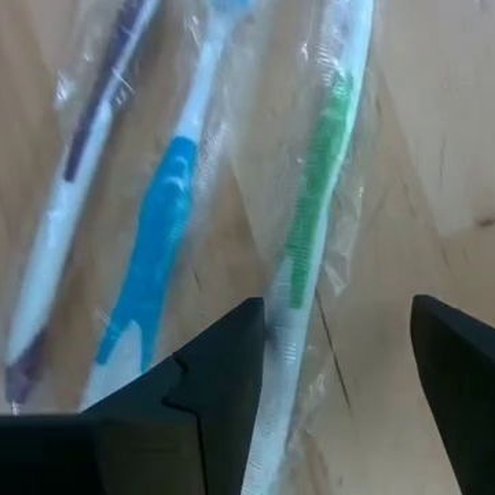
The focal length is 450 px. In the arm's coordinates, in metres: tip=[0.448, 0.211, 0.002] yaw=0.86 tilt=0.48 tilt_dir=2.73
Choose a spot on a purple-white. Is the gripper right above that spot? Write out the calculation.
Purple-white: at (74, 206)
Spot straight below the gripper: (348, 317)
Error right in the image ≈ -0.072 m
Error up in the image ≈ 0.028 m
Image right, in the arm's axes = (cos(yaw), sin(yaw)) = (cos(0.86), sin(0.86)) = (0.652, 0.758)
Image up, in the arm's axes = (-sin(yaw), cos(yaw)) = (-0.758, 0.652)
Move = error right × image right + error up × image up = -0.072 × (0.652, 0.758) + 0.028 × (-0.758, 0.652) = (-0.068, -0.036) m
New position = tip + move = (0.448, 0.211) + (-0.068, -0.036) = (0.380, 0.175) m
Distance to move = √((-0.068)² + (-0.036)²) = 0.077 m
Lined up (within 0.02 m)? 0.077 ≥ 0.02, so no
